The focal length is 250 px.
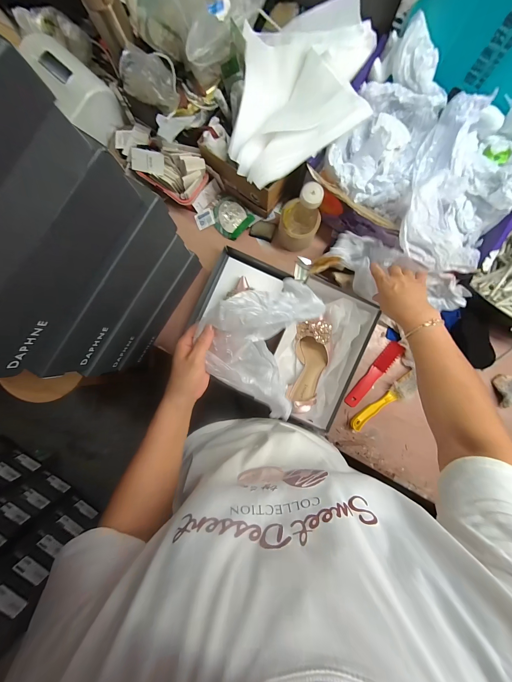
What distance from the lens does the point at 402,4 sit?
0.433 meters

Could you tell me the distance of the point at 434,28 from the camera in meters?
0.431

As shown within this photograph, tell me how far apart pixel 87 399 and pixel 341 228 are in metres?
1.359

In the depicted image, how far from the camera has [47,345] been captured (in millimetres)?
342

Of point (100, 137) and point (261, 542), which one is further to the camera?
point (100, 137)

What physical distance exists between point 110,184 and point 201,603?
404mm

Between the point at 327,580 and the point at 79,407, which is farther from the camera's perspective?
the point at 79,407

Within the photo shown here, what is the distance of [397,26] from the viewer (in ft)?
1.498

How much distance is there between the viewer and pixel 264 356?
46.4cm

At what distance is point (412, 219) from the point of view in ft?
1.467

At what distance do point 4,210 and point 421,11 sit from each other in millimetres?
681

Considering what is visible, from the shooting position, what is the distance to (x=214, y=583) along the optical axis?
0.642 ft

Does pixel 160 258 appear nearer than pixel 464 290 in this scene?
Yes

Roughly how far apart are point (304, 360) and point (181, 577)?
1.465 ft

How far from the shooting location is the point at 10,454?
1.046 metres

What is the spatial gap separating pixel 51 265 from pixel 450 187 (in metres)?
0.616

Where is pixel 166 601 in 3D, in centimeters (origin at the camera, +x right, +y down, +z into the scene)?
(-6.7, 19.4, 18.8)

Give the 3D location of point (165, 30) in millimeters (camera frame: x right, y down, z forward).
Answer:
(-182, -623, 506)

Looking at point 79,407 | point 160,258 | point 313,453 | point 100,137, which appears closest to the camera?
point 313,453

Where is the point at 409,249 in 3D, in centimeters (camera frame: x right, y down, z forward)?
(29.1, -17.3, 47.6)

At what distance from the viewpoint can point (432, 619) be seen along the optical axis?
0.551 feet

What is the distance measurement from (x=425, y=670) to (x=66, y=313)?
447 mm

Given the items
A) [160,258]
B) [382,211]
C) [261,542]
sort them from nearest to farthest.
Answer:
[261,542]
[160,258]
[382,211]
